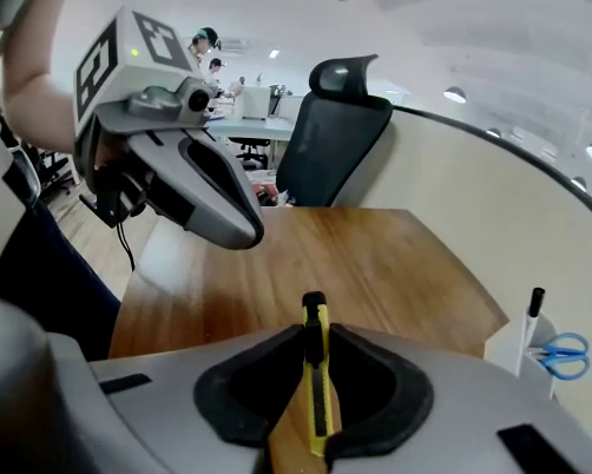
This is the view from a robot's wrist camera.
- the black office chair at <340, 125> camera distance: 56.6 cm.
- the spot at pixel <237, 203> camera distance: 12.4 cm.
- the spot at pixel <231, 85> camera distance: 106.6 cm.
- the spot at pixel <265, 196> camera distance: 80.8 cm.
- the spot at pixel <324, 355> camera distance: 10.6 cm.
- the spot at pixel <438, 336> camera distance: 17.8 cm.
